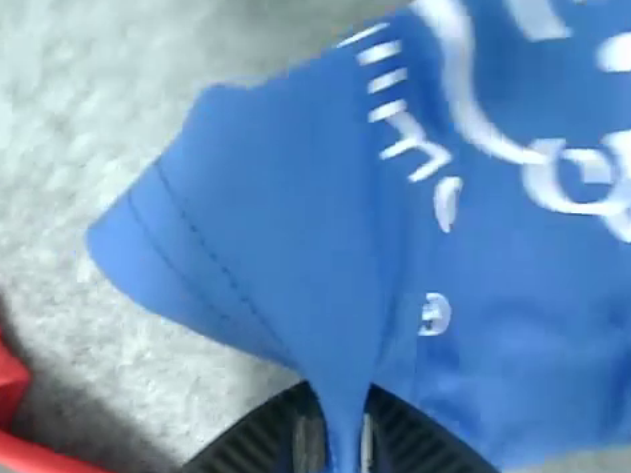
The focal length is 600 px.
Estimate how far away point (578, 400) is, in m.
0.185
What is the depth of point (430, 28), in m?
0.143
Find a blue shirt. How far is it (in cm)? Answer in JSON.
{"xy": [507, 240], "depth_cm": 16.6}
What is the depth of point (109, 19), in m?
0.150
